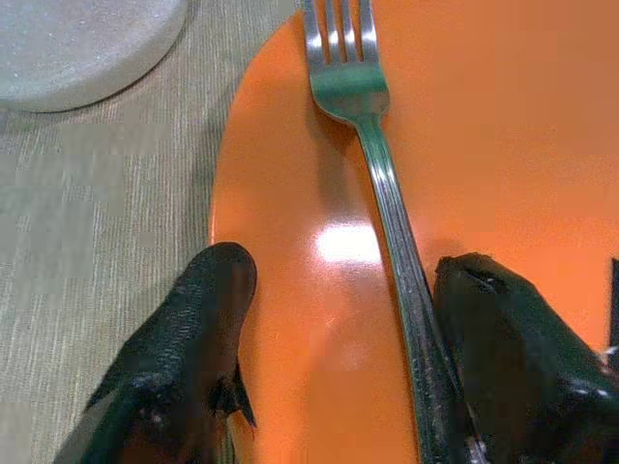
the depth at the fork in centimeters? Round it.
Answer:
11
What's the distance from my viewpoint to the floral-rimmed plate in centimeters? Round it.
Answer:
Can't see any floral-rimmed plate.
Tell me how far into the scene pixel [281, 100] sits, measured from the camera. Answer in centimeters. Round it.
Answer:
13
